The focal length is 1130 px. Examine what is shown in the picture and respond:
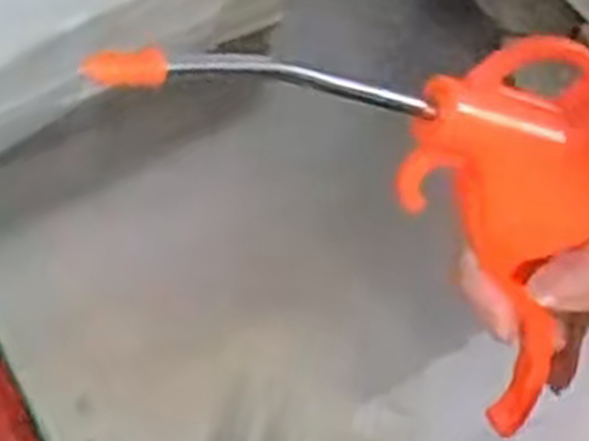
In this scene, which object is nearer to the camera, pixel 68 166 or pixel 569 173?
pixel 569 173

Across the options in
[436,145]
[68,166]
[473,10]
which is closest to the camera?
[436,145]

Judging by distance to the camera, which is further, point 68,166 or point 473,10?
point 473,10

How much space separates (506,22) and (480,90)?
759 mm

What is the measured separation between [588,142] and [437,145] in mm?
45

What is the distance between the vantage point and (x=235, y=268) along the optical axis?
3.333 feet

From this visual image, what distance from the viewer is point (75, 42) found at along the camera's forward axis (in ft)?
2.582

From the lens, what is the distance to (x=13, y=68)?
30.56 inches

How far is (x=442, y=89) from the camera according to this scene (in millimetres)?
318

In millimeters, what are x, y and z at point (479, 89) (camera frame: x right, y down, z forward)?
(49, -35, 316)

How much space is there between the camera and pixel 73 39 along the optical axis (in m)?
0.786

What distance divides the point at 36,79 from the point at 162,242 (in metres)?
0.240

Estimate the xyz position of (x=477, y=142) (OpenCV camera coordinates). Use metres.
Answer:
(0.050, -0.022, 0.325)

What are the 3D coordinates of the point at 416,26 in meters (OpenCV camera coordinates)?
(0.111, -0.180, 1.081)

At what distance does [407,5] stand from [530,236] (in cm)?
76.1

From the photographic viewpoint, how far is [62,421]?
73.0 cm

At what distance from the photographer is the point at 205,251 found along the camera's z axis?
1003 millimetres

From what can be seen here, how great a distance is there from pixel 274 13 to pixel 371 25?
5.43 inches

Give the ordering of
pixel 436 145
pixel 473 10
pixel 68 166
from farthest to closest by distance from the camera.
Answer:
pixel 473 10
pixel 68 166
pixel 436 145

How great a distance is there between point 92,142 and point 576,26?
401 mm

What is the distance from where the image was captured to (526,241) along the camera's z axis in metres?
0.347

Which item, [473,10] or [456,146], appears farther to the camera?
[473,10]

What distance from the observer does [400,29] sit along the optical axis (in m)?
1.083
